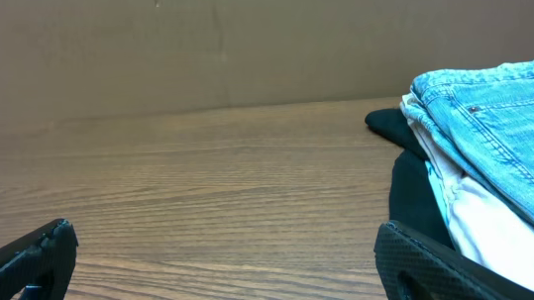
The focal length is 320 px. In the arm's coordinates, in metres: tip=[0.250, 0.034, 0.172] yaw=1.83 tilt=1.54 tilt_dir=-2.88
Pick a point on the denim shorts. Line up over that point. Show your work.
Denim shorts: pixel (478, 107)
Where the gripper would land: below the picture
Error right in the picture ≈ 0.268 m
Error up in the picture ≈ 0.260 m
Picture right, in the arm's axes = (cos(yaw), sin(yaw)) = (cos(1.83), sin(1.83)) = (-0.256, 0.967)
Picture up, in the arm's axes = (-sin(yaw), cos(yaw)) = (-0.967, -0.256)
Move = error right * picture right + error up * picture up = 0.268 * (-0.256, 0.967) + 0.260 * (-0.967, -0.256) = (-0.320, 0.193) m
New position = tip + move = (0.250, 0.034) + (-0.320, 0.193) = (-0.070, 0.227) m
Length of the move = sqrt((-0.320)^2 + 0.193^2) = 0.374 m
Lined up before moving (within 0.02 m)? 0.374 >= 0.02, so no
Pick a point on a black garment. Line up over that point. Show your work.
Black garment: pixel (413, 209)
Where the gripper would land: below the picture
Error right in the picture ≈ 0.165 m
Error up in the picture ≈ 0.182 m
Picture right, in the arm's axes = (cos(yaw), sin(yaw)) = (cos(1.83), sin(1.83)) = (-0.256, 0.967)
Picture up, in the arm's axes = (-sin(yaw), cos(yaw)) = (-0.967, -0.256)
Move = error right * picture right + error up * picture up = 0.165 * (-0.256, 0.967) + 0.182 * (-0.967, -0.256) = (-0.218, 0.113) m
New position = tip + move = (0.250, 0.034) + (-0.218, 0.113) = (0.032, 0.147) m
Length of the move = sqrt((-0.218)^2 + 0.113^2) = 0.246 m
Lined up before moving (within 0.02 m)? 0.246 >= 0.02, so no
